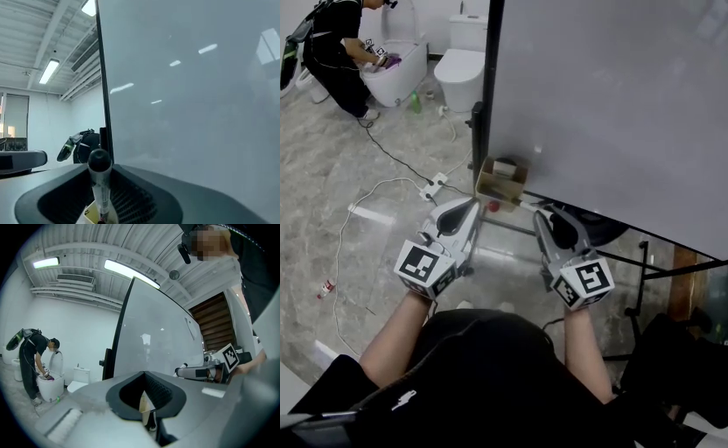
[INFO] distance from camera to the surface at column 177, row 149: 227 mm
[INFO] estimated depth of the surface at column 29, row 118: 2904 mm
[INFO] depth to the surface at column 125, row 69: 302 mm
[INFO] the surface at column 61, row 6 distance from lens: 1009 mm
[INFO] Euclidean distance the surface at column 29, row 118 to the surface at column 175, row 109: 4445 mm
